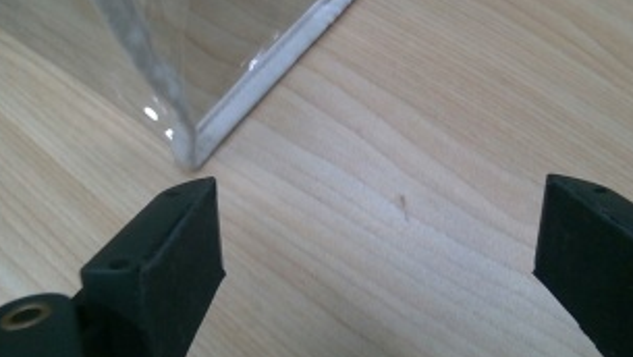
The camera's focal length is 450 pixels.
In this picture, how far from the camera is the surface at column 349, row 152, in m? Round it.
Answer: The depth is 0.17 m.
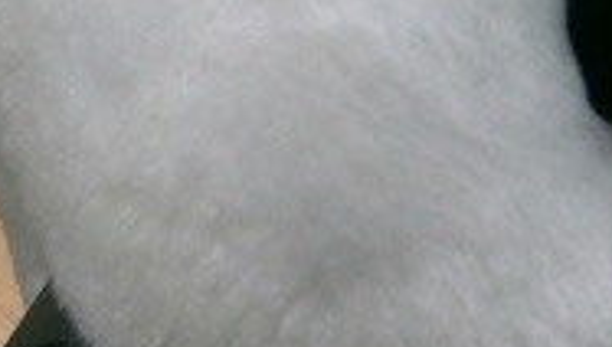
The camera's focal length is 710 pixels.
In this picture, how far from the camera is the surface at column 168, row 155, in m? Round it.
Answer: The depth is 0.06 m.
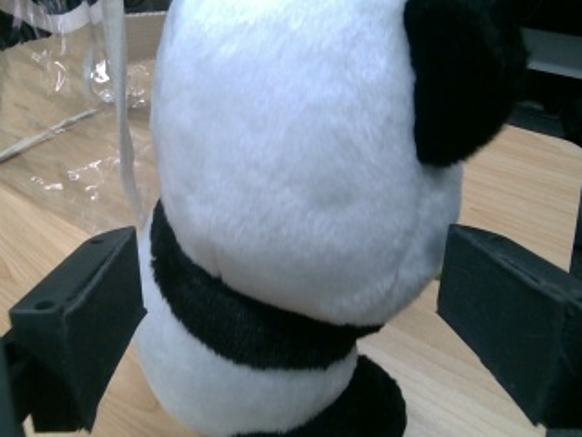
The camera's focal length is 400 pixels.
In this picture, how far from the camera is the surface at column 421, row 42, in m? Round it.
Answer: The depth is 0.10 m.
